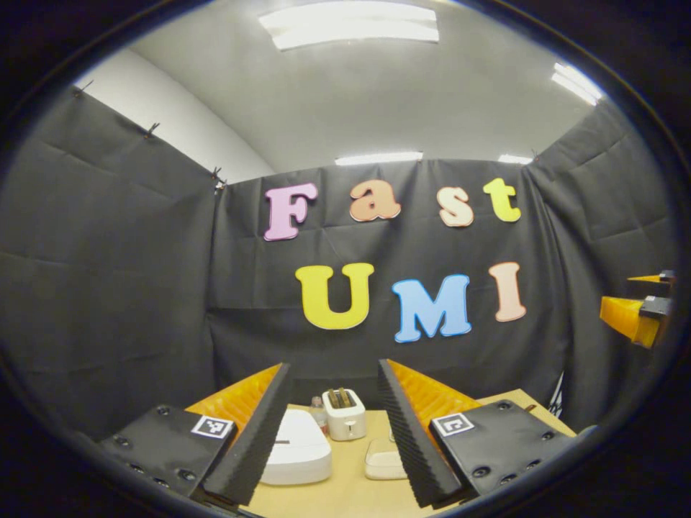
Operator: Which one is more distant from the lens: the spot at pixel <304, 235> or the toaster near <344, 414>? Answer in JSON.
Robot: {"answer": "spot at pixel <304, 235>"}
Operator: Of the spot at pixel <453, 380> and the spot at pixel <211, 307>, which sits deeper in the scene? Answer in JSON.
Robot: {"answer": "spot at pixel <211, 307>"}
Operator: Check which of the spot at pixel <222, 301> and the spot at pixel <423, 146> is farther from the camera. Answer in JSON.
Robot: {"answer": "spot at pixel <423, 146>"}
